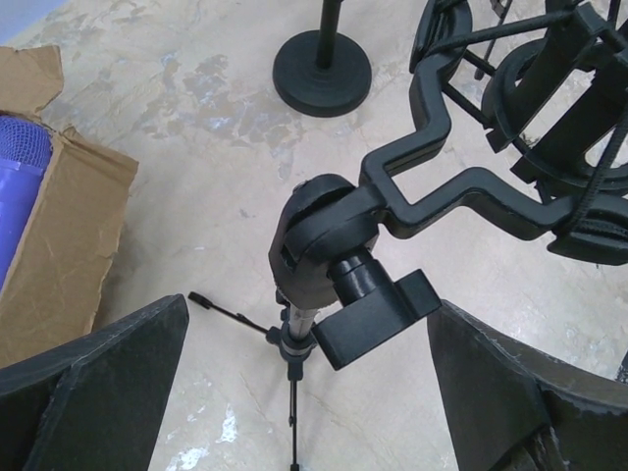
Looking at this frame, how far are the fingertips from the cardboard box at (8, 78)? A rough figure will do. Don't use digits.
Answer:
twenty-nine centimetres
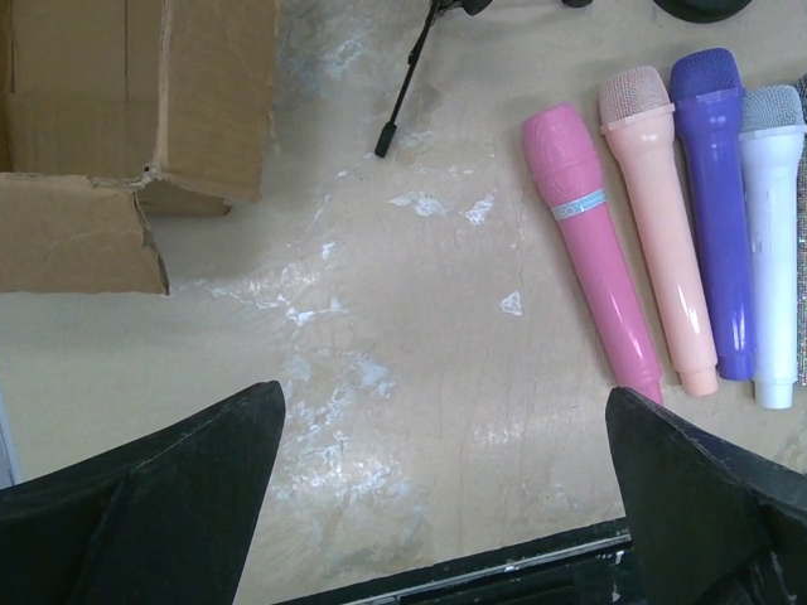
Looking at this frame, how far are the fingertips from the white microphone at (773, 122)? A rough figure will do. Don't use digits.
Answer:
thirty-four centimetres
